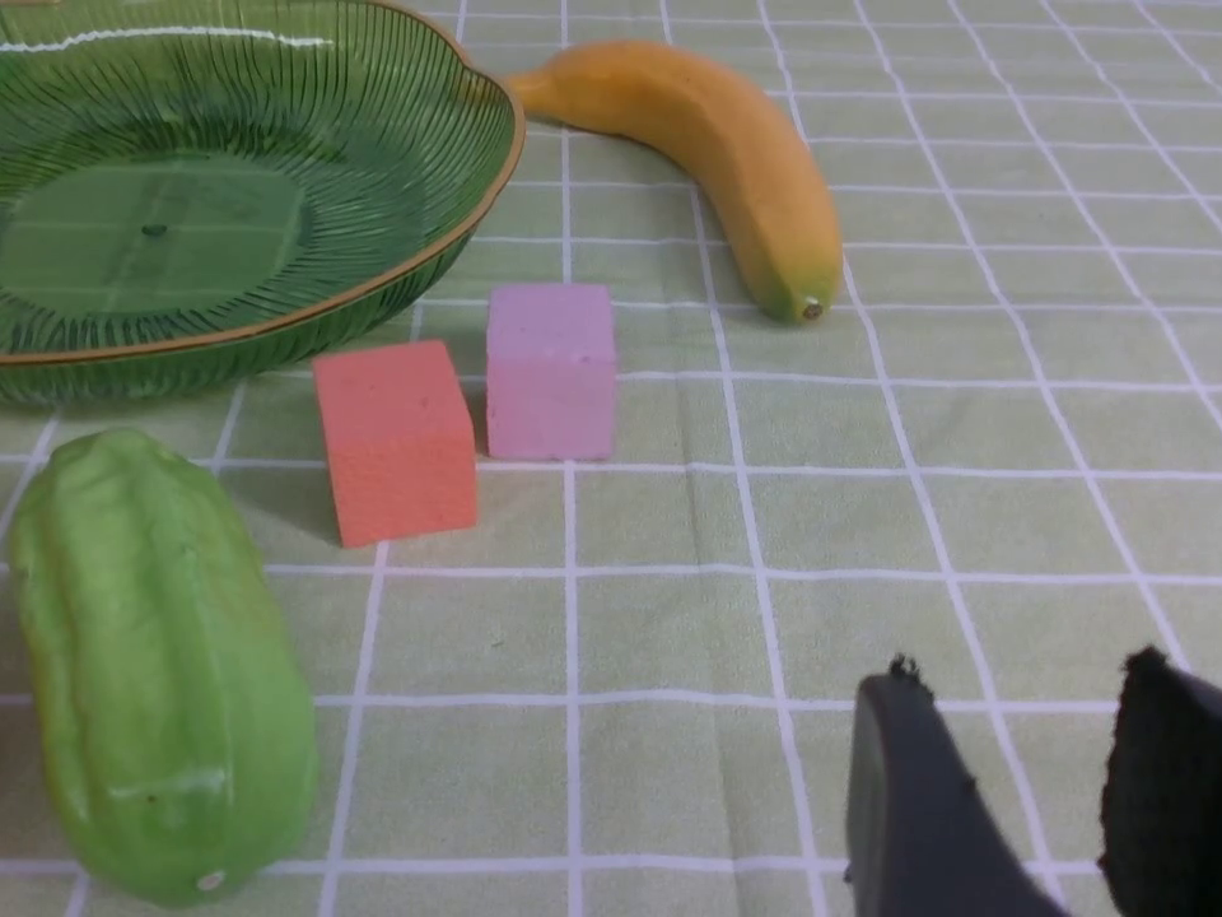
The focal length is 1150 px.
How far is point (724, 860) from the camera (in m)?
0.233
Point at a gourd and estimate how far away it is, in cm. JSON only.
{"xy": [171, 692], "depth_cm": 21.0}
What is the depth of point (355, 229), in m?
0.400
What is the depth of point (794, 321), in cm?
36.4
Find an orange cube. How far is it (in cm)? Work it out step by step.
Location: (397, 424)
Edge pixels: (384, 346), (414, 534)
Apparent size = √((414 - 384)² + (534 - 346)²) = 190 px
Actual size ≈ 4.9 cm
Depth = focal length · actual size / apparent size = 1150 · 4.9 / 190 = 29.7 cm
